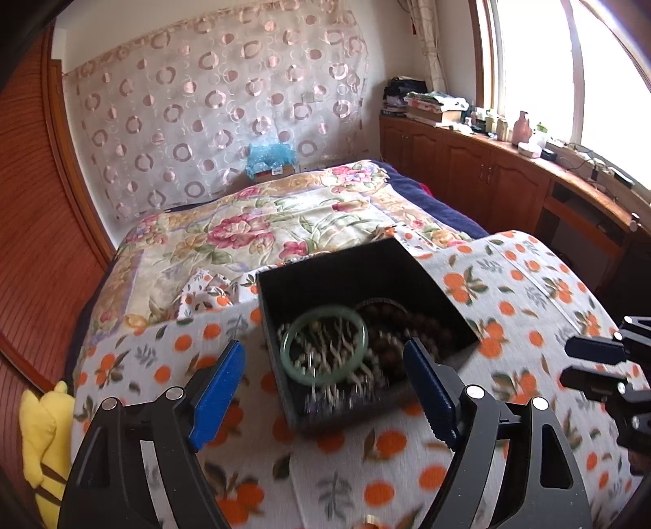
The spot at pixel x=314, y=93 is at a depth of 151.5 centimeters.
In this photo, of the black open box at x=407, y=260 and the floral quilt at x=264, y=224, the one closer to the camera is the black open box.
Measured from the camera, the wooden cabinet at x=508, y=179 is 97.3 centimeters away.
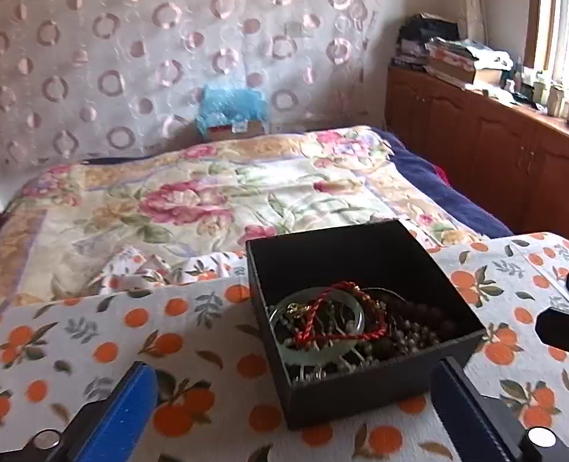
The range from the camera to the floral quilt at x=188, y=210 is 97.6 centimeters.
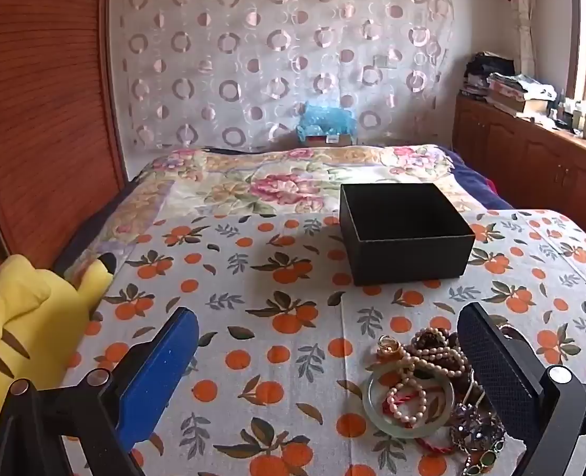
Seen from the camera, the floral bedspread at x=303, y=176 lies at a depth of 130.0 centimeters.
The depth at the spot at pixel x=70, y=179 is 86.0 centimeters.
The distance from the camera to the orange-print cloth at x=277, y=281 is 33.8 centimeters.
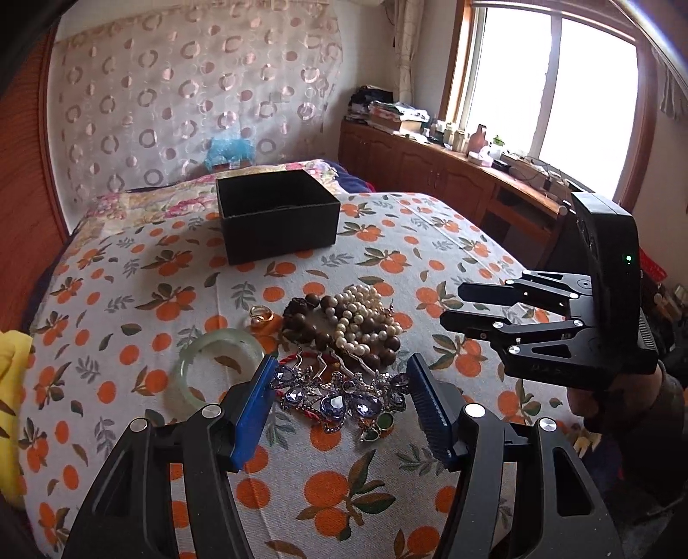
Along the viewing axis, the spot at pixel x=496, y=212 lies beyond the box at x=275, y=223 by 89.8 centimeters.
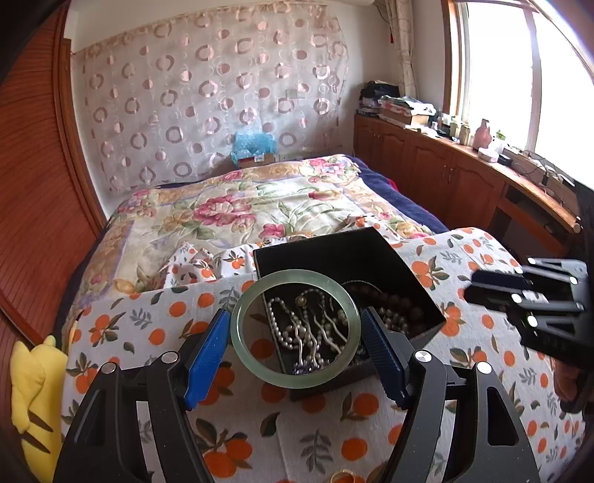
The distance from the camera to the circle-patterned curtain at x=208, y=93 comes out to 136.1 centimeters.
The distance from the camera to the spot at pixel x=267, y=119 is 167.3 centimeters.
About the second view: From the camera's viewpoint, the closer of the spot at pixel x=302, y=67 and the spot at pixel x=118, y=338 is the spot at pixel x=118, y=338.
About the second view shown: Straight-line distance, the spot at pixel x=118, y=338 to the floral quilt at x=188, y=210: 74.5 centimeters.
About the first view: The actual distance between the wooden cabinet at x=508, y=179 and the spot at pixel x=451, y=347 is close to 131.4 centimeters.
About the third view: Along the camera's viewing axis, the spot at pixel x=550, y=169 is 120.6 centimeters out.
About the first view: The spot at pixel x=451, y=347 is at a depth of 15.8 centimeters.
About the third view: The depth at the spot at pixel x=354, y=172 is 131.3 centimeters.
